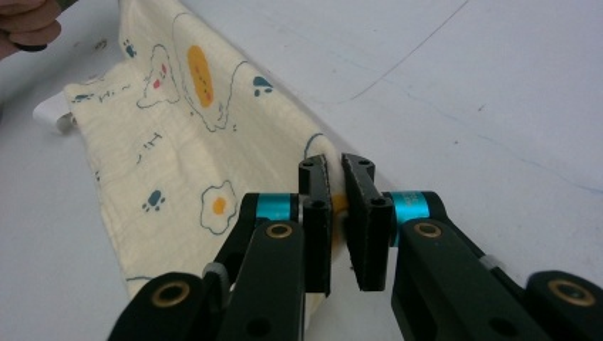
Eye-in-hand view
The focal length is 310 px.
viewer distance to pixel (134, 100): 25 centimeters
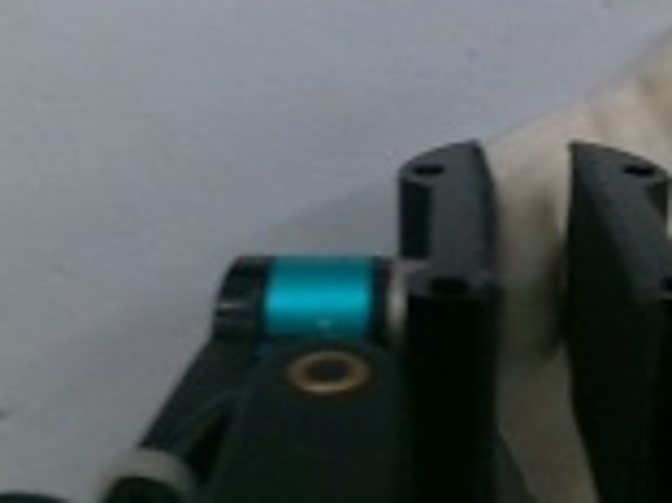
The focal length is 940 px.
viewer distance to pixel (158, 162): 12 centimeters
